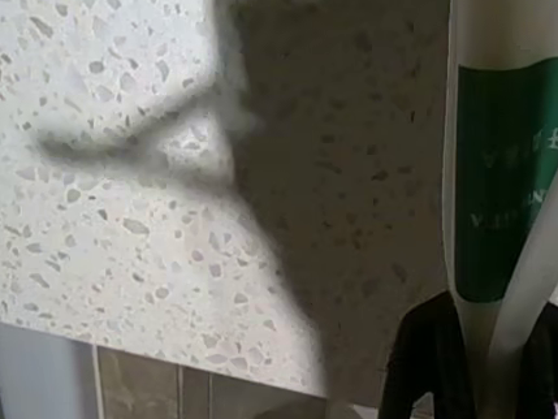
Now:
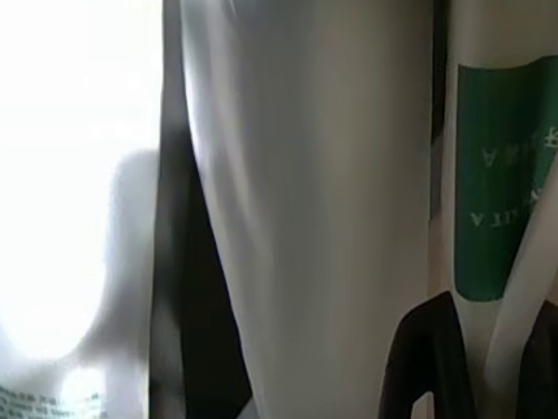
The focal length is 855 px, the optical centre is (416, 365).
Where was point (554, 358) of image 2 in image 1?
on the gripper
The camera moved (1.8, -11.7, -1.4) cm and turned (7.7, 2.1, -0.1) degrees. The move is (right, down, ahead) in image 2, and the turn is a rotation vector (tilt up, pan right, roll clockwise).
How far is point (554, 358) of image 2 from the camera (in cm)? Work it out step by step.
In image 1: it moves with the camera, so can't triangulate
Depth ≈ 12.0 cm
